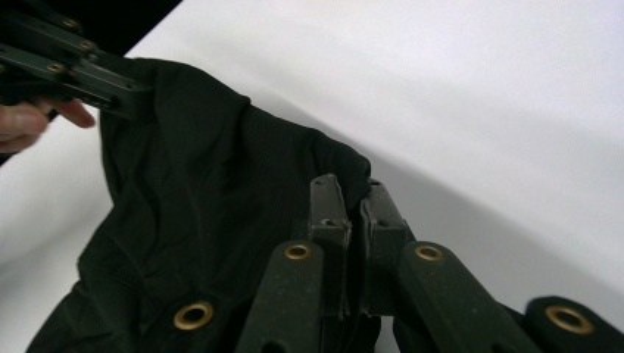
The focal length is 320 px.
pixel (x=172, y=111) camera depth: 7.0 in
viewer distance to pixel (x=548, y=230): 5.7 in
depth reading for pixel (x=505, y=269): 5.7 in
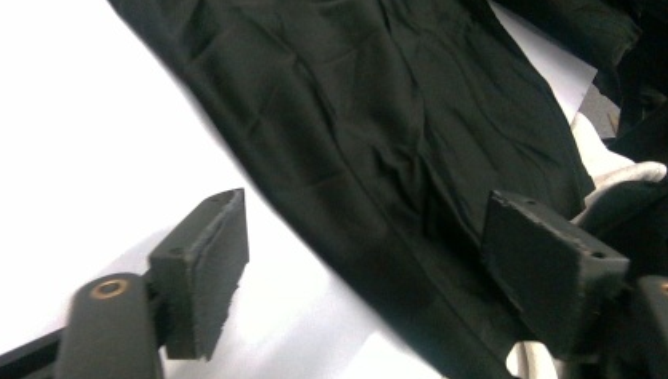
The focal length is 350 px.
the trouser leg at (x=381, y=157) camera depth: 5.4 in
viewer distance to pixel (x=536, y=293): 3.1 in
depth reading for pixel (x=582, y=67): 9.4 in
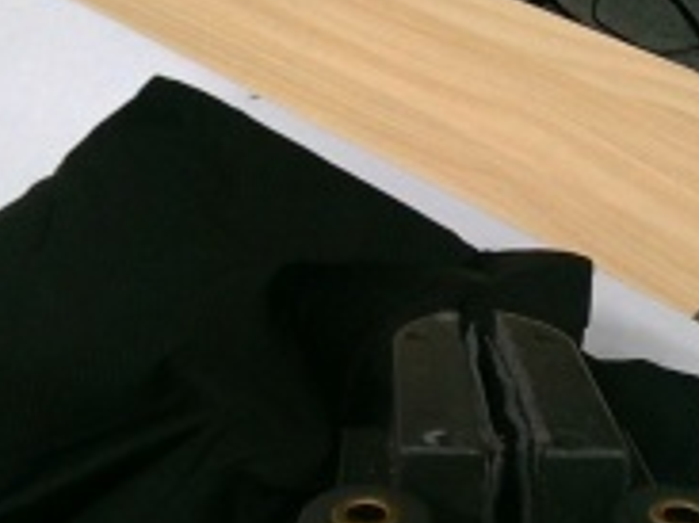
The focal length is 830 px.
the black cloth at (x=59, y=364) camera depth: 6.5 in
viewer distance to the wooden strip at (x=655, y=150): 9.2 in
depth reading for pixel (x=166, y=36): 11.1 in
